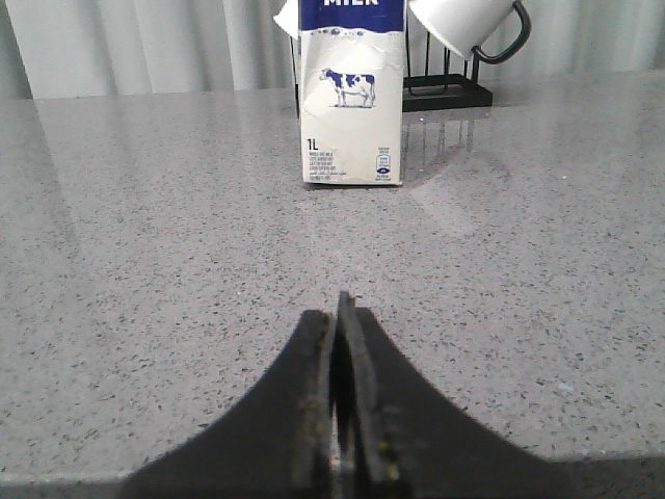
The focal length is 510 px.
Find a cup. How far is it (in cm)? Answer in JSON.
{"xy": [460, 23], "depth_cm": 52.5}
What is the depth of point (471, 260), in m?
0.288
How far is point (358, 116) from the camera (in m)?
0.363
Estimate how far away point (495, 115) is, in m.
0.555
